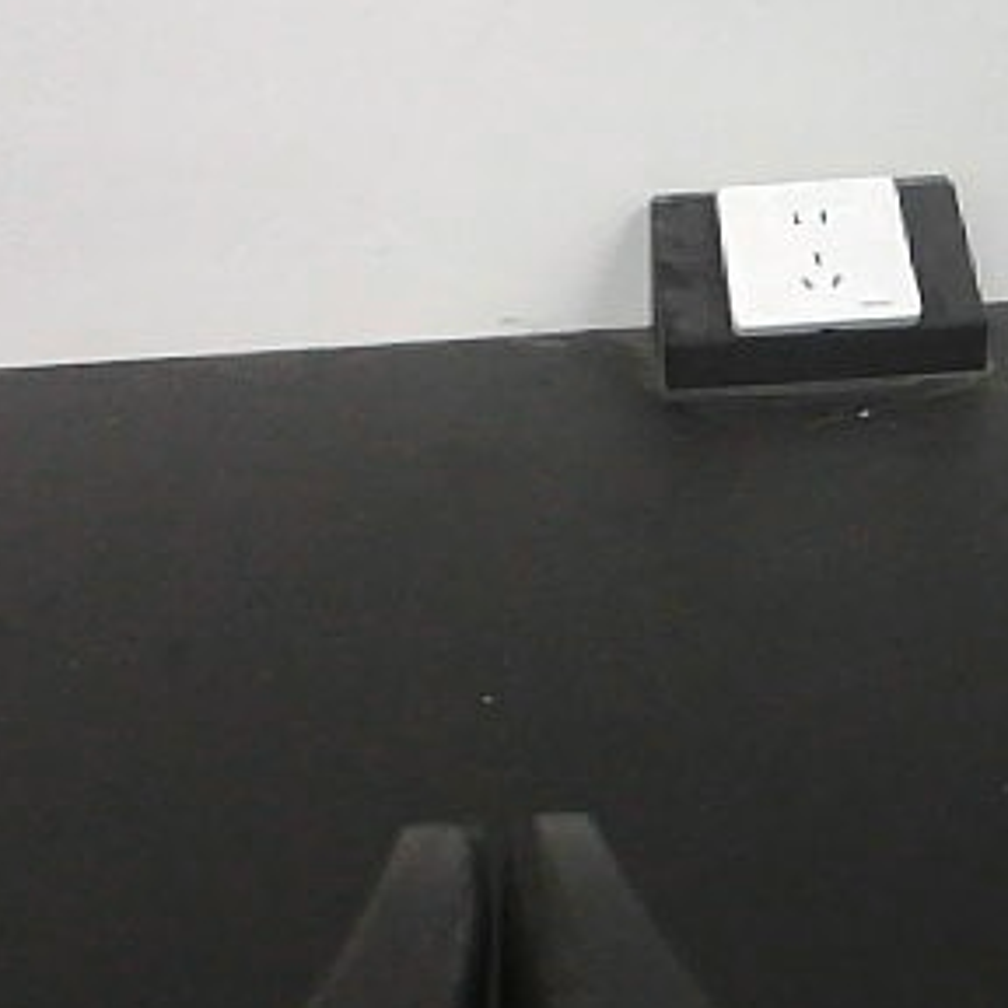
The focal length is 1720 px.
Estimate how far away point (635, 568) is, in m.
0.64
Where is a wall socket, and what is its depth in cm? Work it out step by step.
Position in the image: (817, 250)
Endpoints: (725, 262), (907, 249)
Size in the image = √((907 − 725)² + (262 − 249)²) = 182 px
Real size ≈ 8.4 cm
Depth = focal length × real size / size in the image = 1720 × 8.4 / 182 = 79.4 cm
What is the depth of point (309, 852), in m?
0.49
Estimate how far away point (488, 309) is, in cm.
87.1
